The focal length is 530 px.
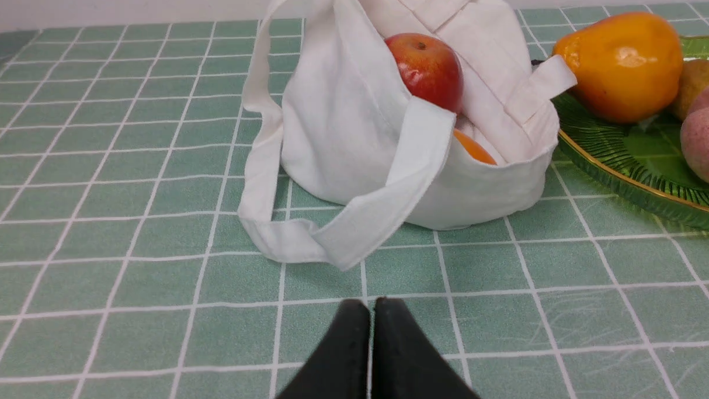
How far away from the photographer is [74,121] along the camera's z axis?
1.425 ft

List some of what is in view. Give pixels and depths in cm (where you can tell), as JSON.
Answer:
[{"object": "red apple", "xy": [427, 69], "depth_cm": 34.3}, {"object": "green gold-rimmed plate", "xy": [638, 166], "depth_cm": 37.3}, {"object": "open white cloth bag", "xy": [346, 129], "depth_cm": 29.8}, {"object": "elongated orange fruit", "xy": [475, 148]}]

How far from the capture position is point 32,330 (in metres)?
0.28

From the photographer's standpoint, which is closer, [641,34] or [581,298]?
[581,298]

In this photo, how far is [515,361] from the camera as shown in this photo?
0.856ft

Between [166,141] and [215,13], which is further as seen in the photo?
[215,13]

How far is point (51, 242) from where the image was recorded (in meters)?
0.33

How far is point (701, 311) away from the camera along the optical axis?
0.28 m

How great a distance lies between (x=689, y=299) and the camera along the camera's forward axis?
0.946 ft

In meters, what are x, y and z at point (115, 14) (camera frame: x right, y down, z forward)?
(-0.254, -0.196, 0.570)

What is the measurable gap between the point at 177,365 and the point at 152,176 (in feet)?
0.53

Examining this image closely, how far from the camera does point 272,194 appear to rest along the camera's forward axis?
0.35m

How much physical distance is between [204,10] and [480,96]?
0.34 metres

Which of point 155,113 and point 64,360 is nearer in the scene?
point 64,360

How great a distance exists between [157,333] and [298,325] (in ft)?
0.24

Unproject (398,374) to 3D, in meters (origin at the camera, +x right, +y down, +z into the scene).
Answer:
(0.007, 0.028, 0.084)

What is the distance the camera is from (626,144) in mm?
391
